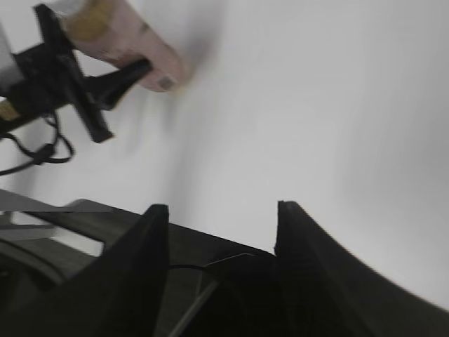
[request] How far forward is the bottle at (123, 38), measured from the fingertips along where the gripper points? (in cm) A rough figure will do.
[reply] 27 cm.
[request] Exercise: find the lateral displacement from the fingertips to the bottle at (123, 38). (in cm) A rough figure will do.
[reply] 10 cm left.
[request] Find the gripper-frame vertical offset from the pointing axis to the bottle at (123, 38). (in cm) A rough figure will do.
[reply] 4 cm up.
